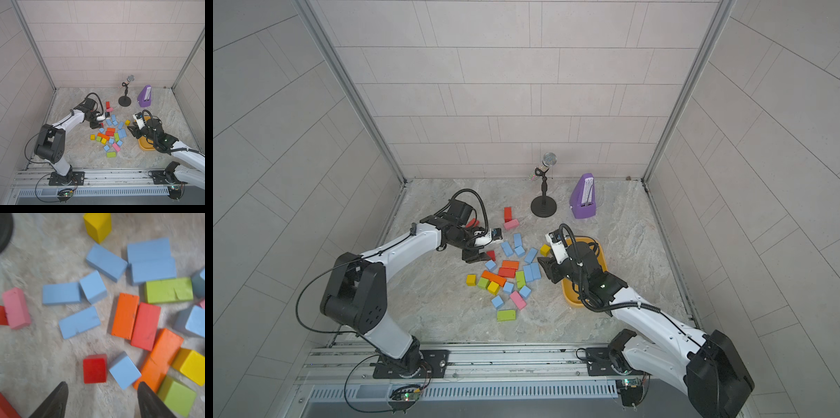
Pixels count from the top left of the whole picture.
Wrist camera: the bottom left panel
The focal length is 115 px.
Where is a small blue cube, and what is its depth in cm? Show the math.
Pixel: (124, 370)
Endpoints: (114, 377), (133, 363)
Size in the image = √((133 - 114)² + (377 - 363)²) = 24 px
True size ≈ 3.0 cm
Depth = focal length · true size / size in the image = 115 · 3.0 / 24 = 14.4 cm
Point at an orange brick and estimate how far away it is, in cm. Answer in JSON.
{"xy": [159, 360], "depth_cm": 15.2}
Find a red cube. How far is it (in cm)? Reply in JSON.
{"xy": [94, 369], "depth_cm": 14.7}
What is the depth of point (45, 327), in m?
0.189
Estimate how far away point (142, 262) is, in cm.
16.5
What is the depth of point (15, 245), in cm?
20.8
